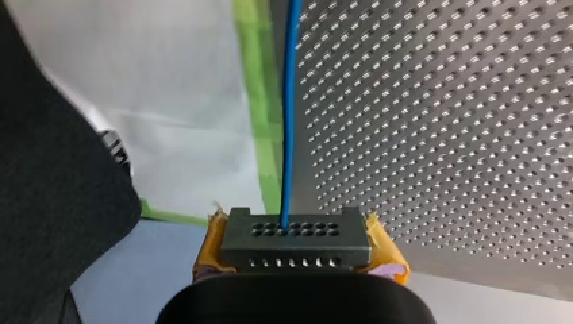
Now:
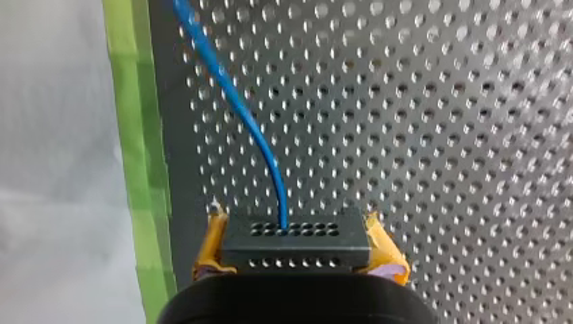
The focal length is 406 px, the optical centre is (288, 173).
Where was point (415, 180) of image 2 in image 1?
[486, 125]
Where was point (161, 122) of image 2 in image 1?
[277, 75]
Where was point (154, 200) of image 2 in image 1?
[272, 132]
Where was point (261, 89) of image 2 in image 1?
[360, 53]
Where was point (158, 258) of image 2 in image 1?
[274, 170]
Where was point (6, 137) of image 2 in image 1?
[155, 79]
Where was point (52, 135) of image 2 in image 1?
[191, 80]
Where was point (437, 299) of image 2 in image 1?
[494, 210]
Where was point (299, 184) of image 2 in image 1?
[387, 124]
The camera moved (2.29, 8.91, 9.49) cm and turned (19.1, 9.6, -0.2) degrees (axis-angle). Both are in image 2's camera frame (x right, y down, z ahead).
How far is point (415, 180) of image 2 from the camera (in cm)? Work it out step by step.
In image 1: (486, 125)
Lens distortion: small
Without the rotation = (486, 125) rotated by (-19.1, -9.6, 0.2) degrees = (409, 262)
Disparity in y = 262 - 180 = 82 px
Pixels from centre = 262 - 173 = 89 px
Depth = (focal length * move down - pixels from centre * move ahead) / disparity = (406 * 8.91 - 89 * 9.49) / 82 = (3617.46 - 844.61) / 82 = 2772.85 / 82 = 33.8 cm
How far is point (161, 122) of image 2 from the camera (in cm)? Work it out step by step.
In image 1: (277, 75)
Lens distortion: small
Without the rotation = (277, 75) rotated by (-19.1, -9.6, 0.2) degrees = (209, 212)
Disparity in y = 212 - 122 = 90 px
Pixels from centre = 212 - 173 = 39 px
Depth = (focal length * move down - pixels from centre * move ahead) / disparity = (406 * 8.91 - 39 * 9.49) / 90 = (3617.46 - 370.11) / 90 = 3247.35 / 90 = 36.1 cm
